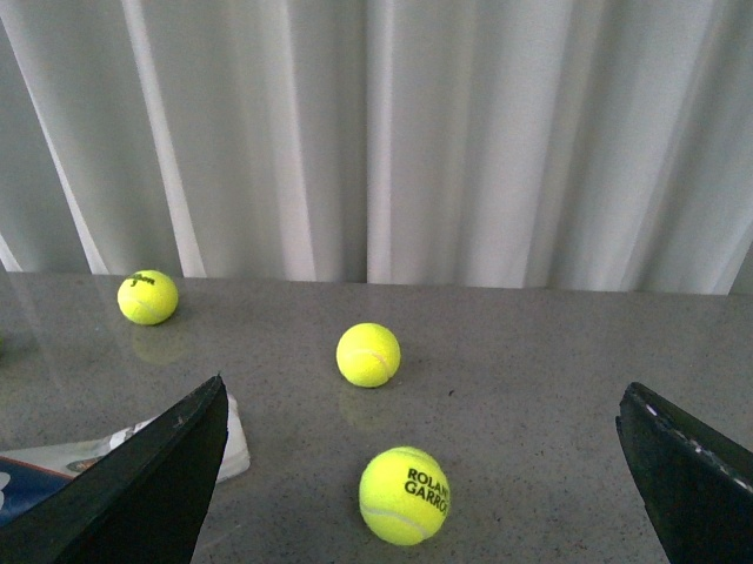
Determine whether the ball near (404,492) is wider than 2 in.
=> yes
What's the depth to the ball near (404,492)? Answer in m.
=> 0.326 m
